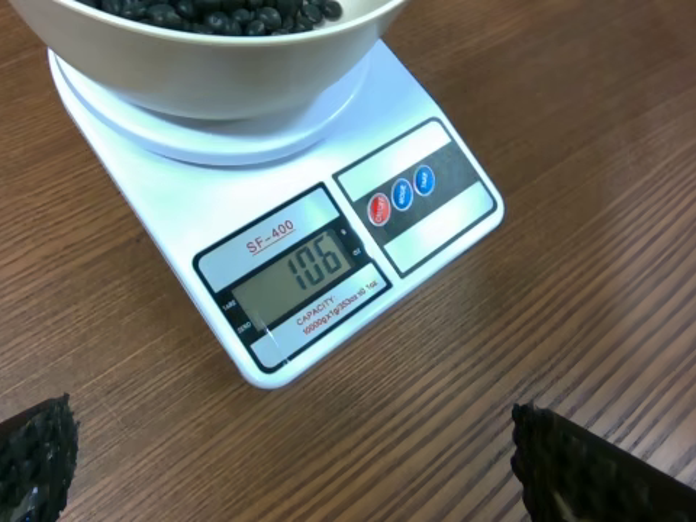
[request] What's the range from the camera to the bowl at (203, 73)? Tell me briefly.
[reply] Estimated at 13.3 cm.
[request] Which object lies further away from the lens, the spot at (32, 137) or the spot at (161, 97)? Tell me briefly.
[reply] The spot at (32, 137) is more distant.
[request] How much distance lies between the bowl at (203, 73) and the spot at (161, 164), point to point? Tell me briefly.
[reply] About 6.8 cm apart.
